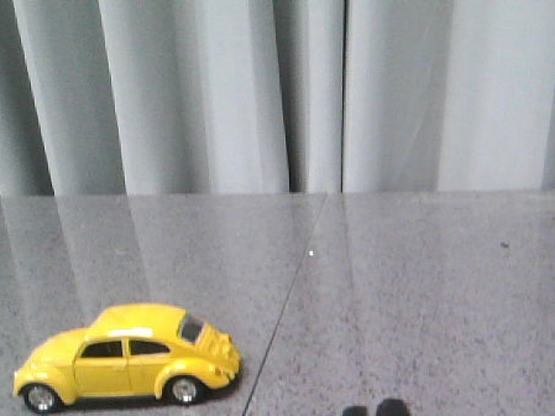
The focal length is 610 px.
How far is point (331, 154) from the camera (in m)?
0.682
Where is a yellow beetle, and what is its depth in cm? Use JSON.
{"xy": [141, 349], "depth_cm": 29.5}
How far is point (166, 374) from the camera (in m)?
0.295
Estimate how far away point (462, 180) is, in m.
0.706
